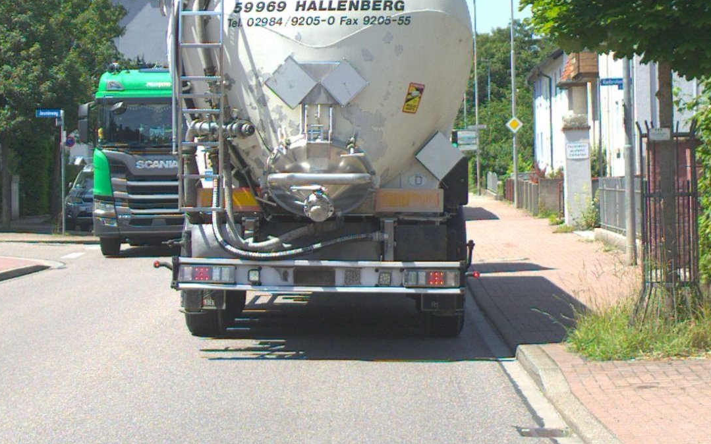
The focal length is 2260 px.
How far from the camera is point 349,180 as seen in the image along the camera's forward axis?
1721 cm

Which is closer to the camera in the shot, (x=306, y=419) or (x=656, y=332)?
(x=306, y=419)

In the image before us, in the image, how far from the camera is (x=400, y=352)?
1911cm

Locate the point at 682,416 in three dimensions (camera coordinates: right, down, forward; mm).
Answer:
(2012, 1186, 13954)

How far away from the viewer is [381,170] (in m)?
17.6

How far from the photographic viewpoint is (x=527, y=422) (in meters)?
14.1

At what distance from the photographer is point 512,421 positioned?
14157mm

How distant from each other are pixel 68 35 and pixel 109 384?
1451 inches

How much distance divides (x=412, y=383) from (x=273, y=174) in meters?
2.48

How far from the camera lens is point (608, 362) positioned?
16.7 meters

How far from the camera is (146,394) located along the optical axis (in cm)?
1542

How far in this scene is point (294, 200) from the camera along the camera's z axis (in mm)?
18180

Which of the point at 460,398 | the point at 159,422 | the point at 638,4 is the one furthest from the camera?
the point at 638,4

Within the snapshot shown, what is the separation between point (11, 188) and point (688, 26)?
45.3 metres

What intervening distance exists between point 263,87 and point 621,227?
24.2 metres

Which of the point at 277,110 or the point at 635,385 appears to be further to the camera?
the point at 277,110

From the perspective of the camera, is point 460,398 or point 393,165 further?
point 393,165

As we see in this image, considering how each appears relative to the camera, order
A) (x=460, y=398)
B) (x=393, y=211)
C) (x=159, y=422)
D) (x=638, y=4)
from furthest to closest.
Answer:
(x=393, y=211) > (x=638, y=4) > (x=460, y=398) > (x=159, y=422)

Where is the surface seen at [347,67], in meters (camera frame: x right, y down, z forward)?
(-0.06, -1.19, 17.47)

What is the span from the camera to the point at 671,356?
16814mm

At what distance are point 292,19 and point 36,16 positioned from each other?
34.9 meters

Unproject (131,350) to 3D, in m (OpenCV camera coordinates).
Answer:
(-1.91, 1.08, 19.21)

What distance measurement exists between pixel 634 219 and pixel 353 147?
72.3 ft
